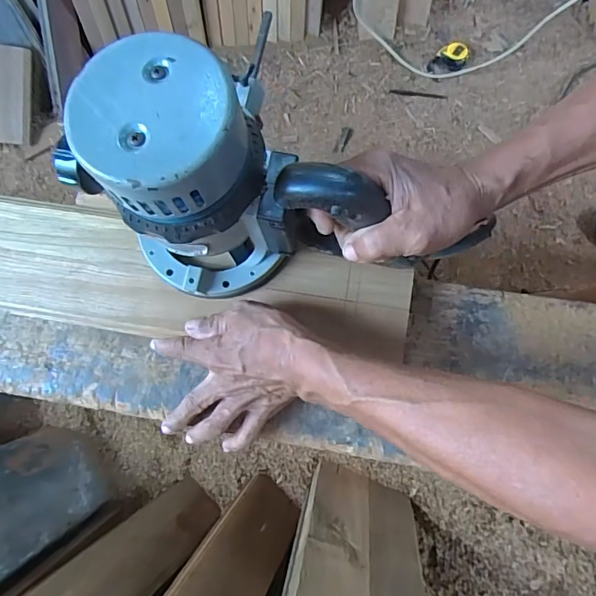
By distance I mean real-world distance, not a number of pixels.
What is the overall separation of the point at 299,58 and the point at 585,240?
84.8 cm

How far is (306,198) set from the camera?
1.073 ft

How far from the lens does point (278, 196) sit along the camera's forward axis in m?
0.34

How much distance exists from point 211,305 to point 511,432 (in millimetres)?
279

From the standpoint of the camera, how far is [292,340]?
1.247 feet

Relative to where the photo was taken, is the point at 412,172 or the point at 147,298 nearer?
the point at 412,172

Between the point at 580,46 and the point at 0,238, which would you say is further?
the point at 580,46

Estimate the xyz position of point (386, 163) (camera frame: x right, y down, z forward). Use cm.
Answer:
(6.4, -9.9, 34.0)

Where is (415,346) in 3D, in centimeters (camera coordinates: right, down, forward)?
(11.5, 4.8, 46.7)

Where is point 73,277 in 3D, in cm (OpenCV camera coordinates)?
(-22.3, -2.0, 45.9)

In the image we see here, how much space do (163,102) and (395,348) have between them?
28.6 cm

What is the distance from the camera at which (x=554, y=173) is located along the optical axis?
348 mm

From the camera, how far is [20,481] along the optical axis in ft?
2.60

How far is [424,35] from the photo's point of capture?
1228 millimetres

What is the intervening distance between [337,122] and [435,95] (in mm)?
260

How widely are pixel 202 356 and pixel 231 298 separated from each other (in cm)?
6.6

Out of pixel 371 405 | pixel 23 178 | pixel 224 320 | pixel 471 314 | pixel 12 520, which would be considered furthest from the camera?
pixel 23 178

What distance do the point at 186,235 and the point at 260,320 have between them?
103 mm

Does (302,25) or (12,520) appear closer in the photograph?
(12,520)

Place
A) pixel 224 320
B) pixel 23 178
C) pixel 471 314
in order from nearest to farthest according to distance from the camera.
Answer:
pixel 224 320, pixel 471 314, pixel 23 178

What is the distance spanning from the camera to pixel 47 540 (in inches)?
29.61

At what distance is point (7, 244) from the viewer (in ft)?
1.54

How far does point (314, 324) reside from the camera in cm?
44.3
